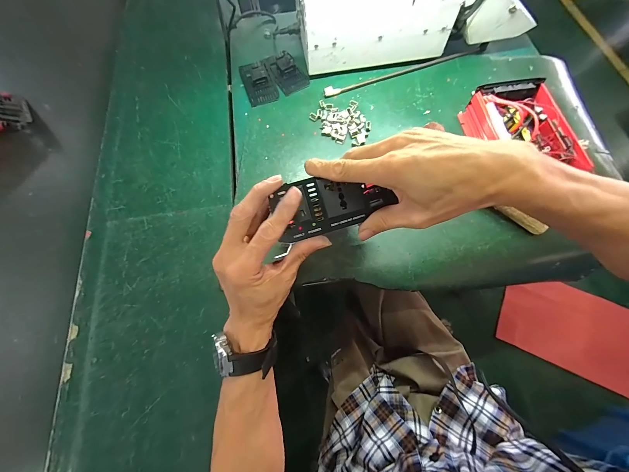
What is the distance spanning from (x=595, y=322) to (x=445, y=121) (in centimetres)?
109.5

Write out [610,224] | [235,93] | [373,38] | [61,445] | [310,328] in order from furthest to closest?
1. [310,328]
2. [235,93]
3. [373,38]
4. [61,445]
5. [610,224]

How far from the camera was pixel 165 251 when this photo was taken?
0.506 meters

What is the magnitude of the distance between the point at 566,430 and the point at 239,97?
1.391 m

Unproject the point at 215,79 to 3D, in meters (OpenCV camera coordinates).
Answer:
(-0.242, -0.382, 0.663)

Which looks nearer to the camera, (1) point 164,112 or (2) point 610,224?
(2) point 610,224

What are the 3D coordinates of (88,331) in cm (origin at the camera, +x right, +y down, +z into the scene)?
(-38.3, 16.2, 45.9)

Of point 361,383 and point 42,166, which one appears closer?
point 361,383

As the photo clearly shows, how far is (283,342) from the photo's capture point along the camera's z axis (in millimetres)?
1098

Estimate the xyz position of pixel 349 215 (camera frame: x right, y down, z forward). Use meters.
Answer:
(0.035, -0.020, 0.272)

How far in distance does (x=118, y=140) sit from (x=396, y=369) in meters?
0.756

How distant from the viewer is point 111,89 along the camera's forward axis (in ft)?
2.186

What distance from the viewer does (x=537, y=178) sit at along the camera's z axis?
0.206 meters

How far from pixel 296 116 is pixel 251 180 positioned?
0.191m

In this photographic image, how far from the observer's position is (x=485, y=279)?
50.1 cm

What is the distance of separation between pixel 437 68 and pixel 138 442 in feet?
3.044

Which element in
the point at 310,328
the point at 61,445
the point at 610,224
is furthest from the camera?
the point at 310,328

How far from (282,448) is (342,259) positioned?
0.926 ft

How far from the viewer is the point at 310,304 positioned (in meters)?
1.135

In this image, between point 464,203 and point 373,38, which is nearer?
point 464,203

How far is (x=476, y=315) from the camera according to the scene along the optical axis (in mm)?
1110

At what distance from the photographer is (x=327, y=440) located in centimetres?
47.9

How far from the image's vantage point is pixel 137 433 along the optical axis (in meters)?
0.402
